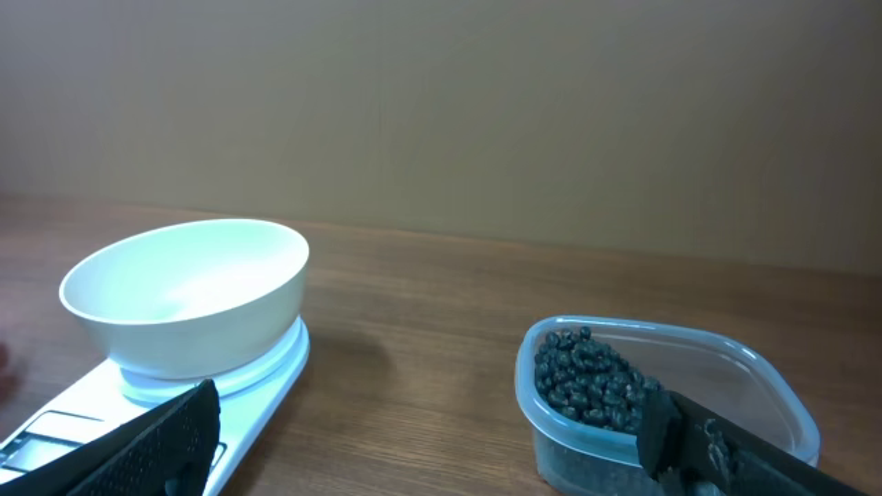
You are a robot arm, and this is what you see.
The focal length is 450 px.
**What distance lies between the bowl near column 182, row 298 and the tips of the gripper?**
roughly 37.0 cm

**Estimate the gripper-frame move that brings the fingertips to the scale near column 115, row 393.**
left: 23.2 cm, then down: 15.6 cm, then forward: 17.2 cm

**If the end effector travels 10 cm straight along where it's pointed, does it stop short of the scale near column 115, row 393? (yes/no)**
yes

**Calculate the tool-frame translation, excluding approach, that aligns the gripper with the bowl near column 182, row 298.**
left: 22.5 cm, then down: 13.2 cm

